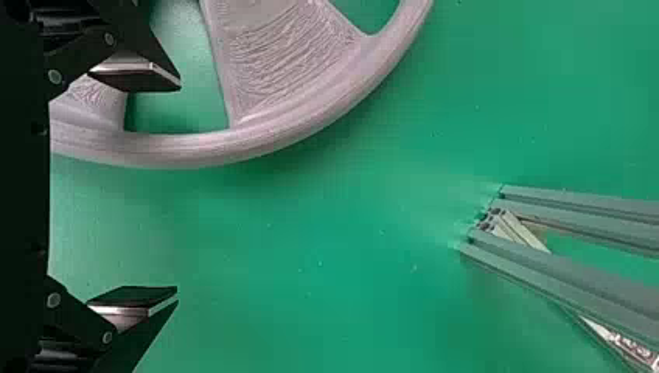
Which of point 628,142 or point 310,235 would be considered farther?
point 628,142

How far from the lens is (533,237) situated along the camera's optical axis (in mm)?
237

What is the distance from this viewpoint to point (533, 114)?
9.88 inches

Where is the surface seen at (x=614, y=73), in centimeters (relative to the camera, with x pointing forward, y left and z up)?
(26.6, -22.7, 9.3)

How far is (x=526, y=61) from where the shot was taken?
0.245 m

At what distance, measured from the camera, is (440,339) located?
0.253 meters

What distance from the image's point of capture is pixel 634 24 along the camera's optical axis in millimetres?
267

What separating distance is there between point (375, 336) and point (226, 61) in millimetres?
204

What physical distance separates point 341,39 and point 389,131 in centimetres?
6.6

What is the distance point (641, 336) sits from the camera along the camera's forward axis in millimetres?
134

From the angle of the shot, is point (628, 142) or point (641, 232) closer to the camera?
point (641, 232)

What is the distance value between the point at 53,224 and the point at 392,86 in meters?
0.214

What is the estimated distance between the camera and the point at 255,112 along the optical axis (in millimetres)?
186

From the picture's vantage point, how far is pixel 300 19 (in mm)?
190

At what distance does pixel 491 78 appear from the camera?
9.42 inches

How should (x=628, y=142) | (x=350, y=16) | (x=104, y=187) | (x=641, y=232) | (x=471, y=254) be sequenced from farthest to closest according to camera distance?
(x=628, y=142) → (x=471, y=254) → (x=350, y=16) → (x=104, y=187) → (x=641, y=232)

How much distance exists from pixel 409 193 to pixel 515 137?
9.4cm

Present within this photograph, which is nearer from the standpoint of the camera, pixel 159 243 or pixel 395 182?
pixel 159 243

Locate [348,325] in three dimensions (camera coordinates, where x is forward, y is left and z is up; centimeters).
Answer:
(23.2, -1.2, -9.4)

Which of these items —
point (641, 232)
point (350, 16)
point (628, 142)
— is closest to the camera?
point (641, 232)

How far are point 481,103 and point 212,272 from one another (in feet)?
0.706

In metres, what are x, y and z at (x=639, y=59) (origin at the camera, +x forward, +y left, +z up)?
(0.271, -0.251, 0.106)

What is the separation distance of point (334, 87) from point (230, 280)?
0.131 meters
